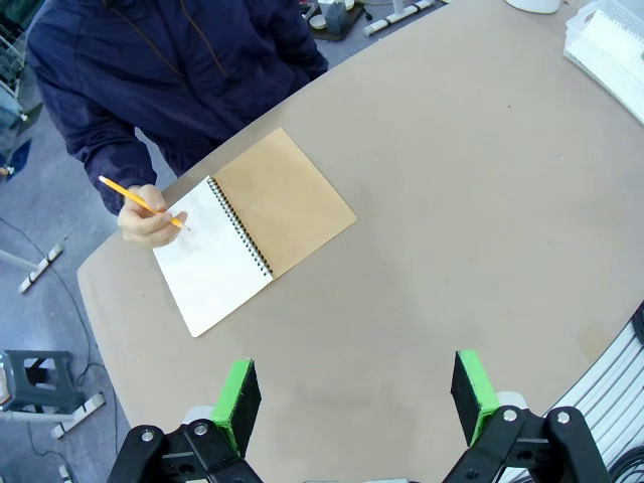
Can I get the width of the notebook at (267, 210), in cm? 28.0 cm
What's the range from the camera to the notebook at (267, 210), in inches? 20.2 in
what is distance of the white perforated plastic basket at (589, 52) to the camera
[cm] 42.0 cm
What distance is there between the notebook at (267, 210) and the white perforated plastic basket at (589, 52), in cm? 59.3 cm
